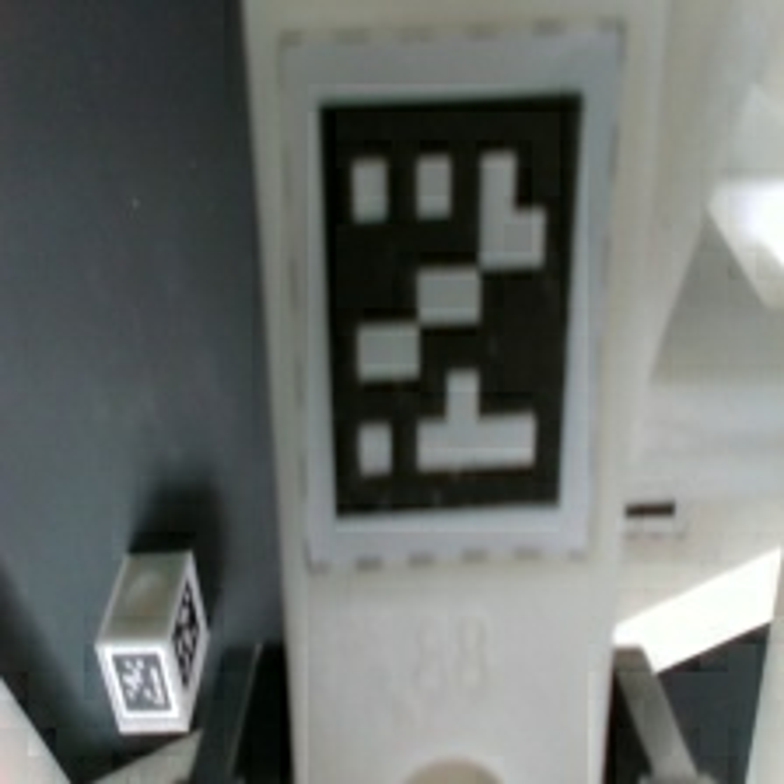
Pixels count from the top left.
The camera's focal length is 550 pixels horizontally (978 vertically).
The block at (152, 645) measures 44 mm across.
